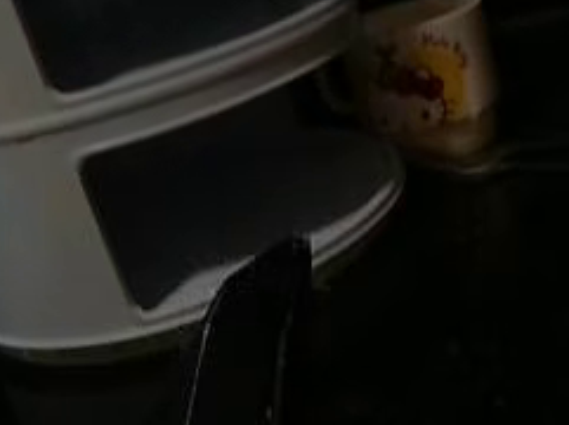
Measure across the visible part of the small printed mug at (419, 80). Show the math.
True size ≈ 7.8 cm
Opposite edges: (356, 92), (493, 67)
Size in the image = sqrt((493 - 356)^2 + (92 - 67)^2) = 139 px
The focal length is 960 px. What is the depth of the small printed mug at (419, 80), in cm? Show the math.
Depth = focal length * true size / size in the image = 960 * 7.8 / 139 = 53.9 cm
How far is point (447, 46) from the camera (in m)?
0.518
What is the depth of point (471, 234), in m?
0.445
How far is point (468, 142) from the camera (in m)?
0.533
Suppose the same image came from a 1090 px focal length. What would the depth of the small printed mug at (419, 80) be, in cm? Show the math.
Depth = focal length * true size / size in the image = 1090 * 7.8 / 139 = 61.2 cm
